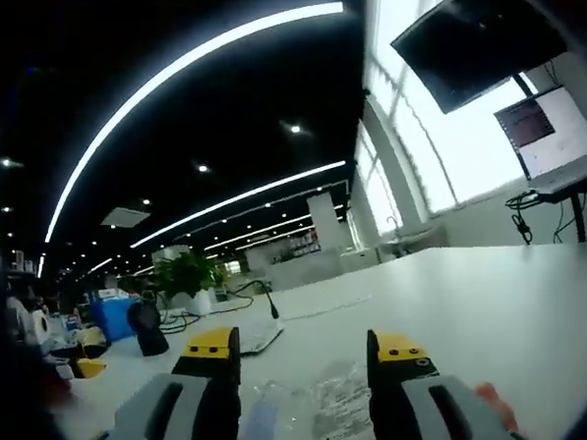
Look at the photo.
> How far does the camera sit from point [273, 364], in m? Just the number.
0.256
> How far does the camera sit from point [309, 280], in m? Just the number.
1.165
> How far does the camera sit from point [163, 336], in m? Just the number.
0.388
